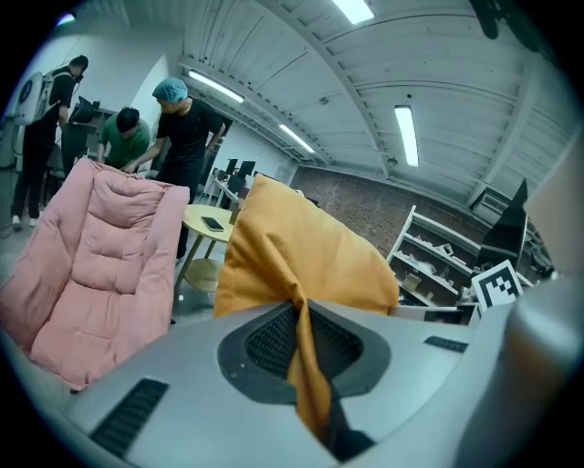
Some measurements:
* **pixel x=380, y=143 depth:** 2.13 meters.
* **measured depth of pixel x=308, y=161:** 4.90 meters.
* **farthest of pixel x=332, y=180 and pixel x=416, y=272:** Pixel x=332, y=180.
* **pixel x=242, y=145 depth from viewpoint:** 3.80 meters.
* **distance from camera to pixel x=359, y=149:** 2.83 meters.
* **measured depth of pixel x=268, y=284:** 0.11 meters.
